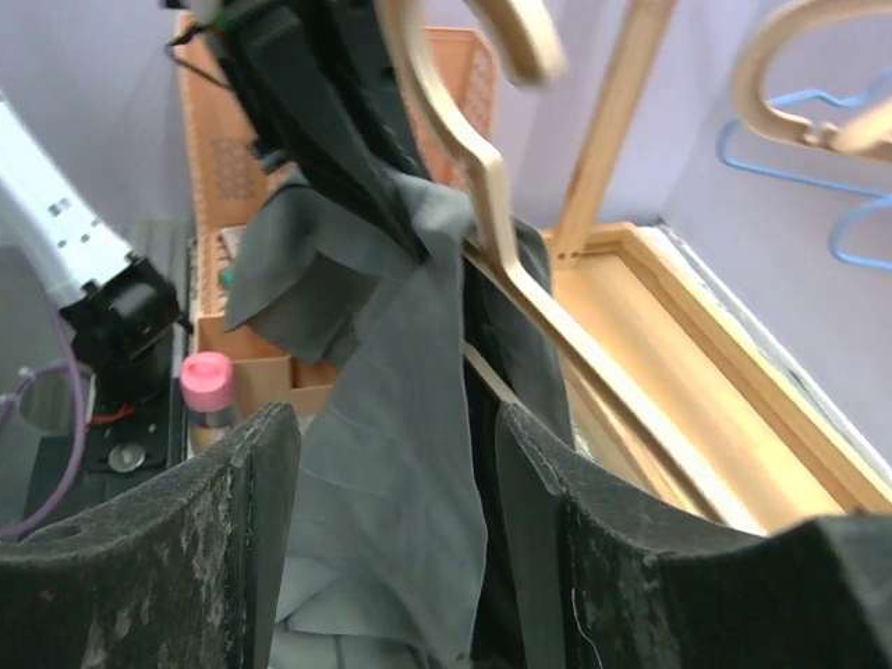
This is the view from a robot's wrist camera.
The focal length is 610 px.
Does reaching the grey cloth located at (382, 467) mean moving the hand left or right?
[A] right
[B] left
B
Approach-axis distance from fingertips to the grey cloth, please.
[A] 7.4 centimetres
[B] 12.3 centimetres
A
